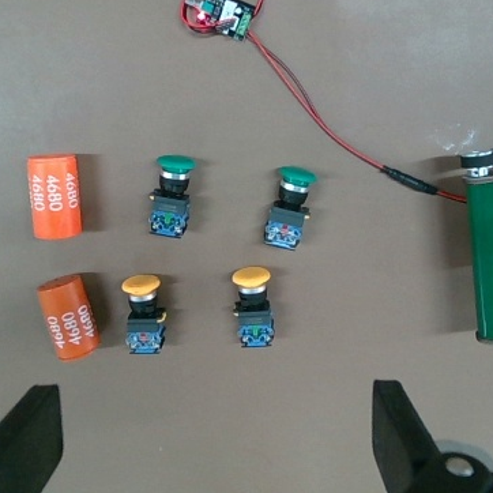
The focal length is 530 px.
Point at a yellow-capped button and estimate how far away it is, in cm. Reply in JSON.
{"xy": [251, 277], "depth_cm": 53.4}
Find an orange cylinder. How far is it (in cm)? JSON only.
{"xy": [72, 326], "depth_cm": 53.6}
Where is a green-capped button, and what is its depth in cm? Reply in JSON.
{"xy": [296, 176], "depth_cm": 51.0}
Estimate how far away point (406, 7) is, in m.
0.506
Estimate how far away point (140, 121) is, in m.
0.537
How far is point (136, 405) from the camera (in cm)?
59.4
